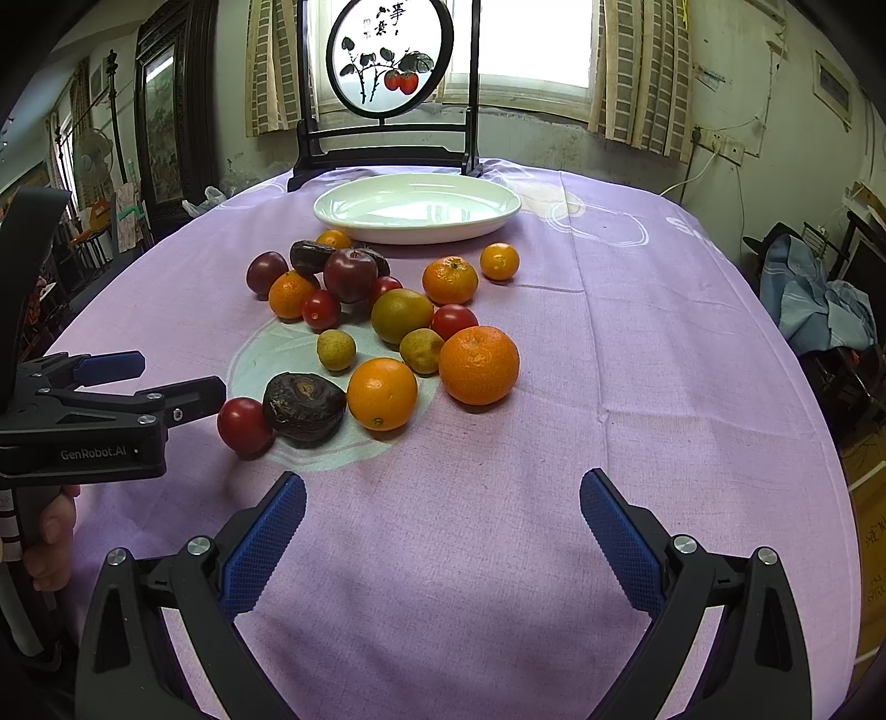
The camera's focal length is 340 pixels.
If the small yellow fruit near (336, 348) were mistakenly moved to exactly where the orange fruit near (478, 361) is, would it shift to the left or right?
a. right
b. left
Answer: a
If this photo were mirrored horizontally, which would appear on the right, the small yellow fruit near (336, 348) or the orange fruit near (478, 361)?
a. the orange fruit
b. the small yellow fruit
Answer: b
